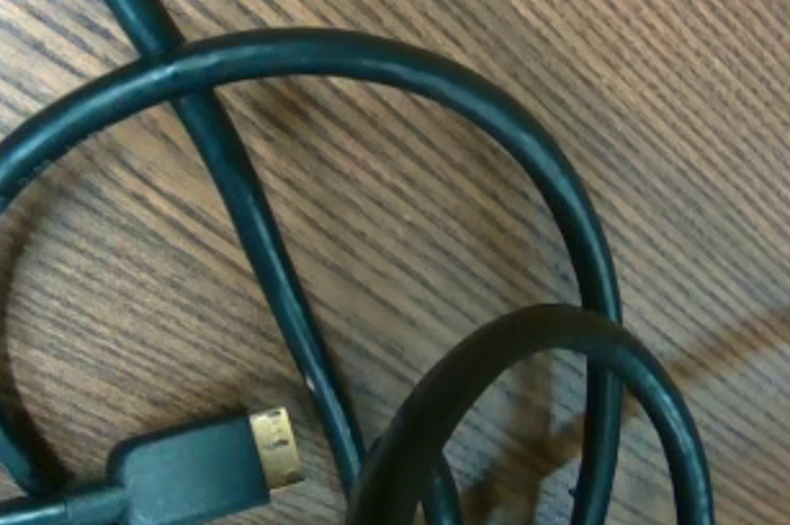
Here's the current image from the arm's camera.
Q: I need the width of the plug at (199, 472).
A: 1.5 cm
